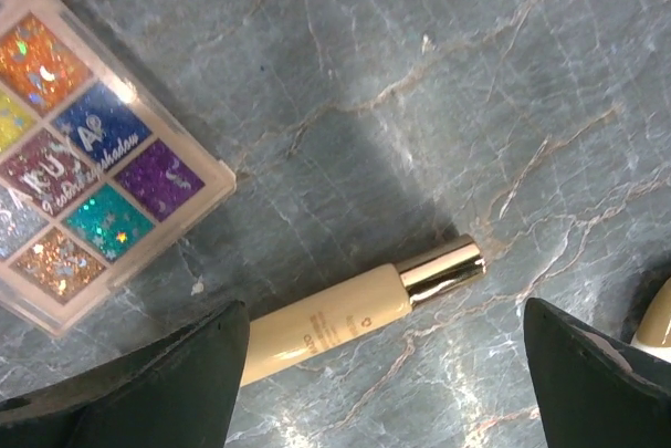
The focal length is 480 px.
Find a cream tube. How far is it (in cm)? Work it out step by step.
Pixel: (377, 297)
Edges: (345, 281), (367, 332)
Apparent span = √((367 − 345)² + (332 − 281)²) = 56 px
Actual span ≈ 1.8 cm
Depth = focal length × actual span / apparent span = 480 × 1.8 / 56 = 15.4 cm
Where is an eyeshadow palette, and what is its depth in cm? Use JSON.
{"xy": [67, 180], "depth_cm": 12.9}
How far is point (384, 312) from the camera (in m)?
0.157
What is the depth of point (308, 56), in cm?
13.9
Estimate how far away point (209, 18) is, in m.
0.128
